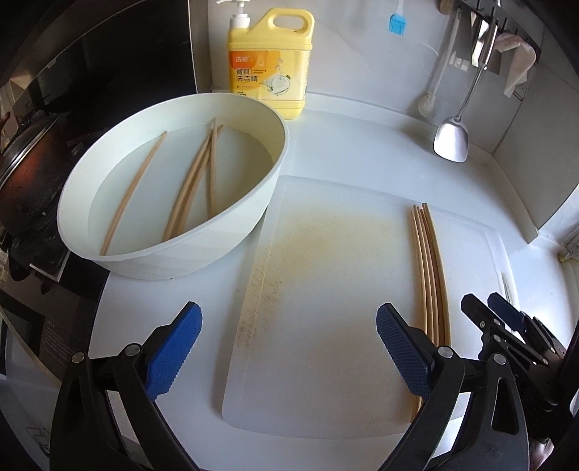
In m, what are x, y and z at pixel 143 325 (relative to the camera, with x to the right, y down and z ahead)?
(-0.141, 0.080, 0.169)

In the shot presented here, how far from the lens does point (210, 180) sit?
0.774ft

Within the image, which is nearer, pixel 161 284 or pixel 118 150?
pixel 161 284

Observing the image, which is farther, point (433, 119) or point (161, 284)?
point (433, 119)

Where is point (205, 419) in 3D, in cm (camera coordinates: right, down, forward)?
(-7.0, 14.6, 13.0)

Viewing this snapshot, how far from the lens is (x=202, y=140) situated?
0.284 metres

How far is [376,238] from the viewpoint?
0.752 feet

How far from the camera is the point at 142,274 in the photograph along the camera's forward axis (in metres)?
0.160

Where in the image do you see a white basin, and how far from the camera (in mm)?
(253, 202), 171 mm

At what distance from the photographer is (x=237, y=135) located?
11.60 inches

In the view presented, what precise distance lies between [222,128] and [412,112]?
1.335 feet

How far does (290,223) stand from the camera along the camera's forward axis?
0.233 metres

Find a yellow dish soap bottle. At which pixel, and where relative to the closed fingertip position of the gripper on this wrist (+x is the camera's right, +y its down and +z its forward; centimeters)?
(270,61), offset (-3.1, -32.4, 13.7)

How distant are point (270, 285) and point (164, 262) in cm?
9.3

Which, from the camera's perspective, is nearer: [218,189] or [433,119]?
[218,189]

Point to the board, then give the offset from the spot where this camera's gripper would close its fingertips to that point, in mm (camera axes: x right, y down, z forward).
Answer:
(326,307), offset (32, 22, 57)

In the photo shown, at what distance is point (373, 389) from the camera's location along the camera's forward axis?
0.148 meters

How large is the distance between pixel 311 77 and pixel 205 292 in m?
0.434

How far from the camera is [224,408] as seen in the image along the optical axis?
0.136m

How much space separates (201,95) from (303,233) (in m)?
0.268

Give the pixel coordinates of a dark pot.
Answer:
(21, 181)
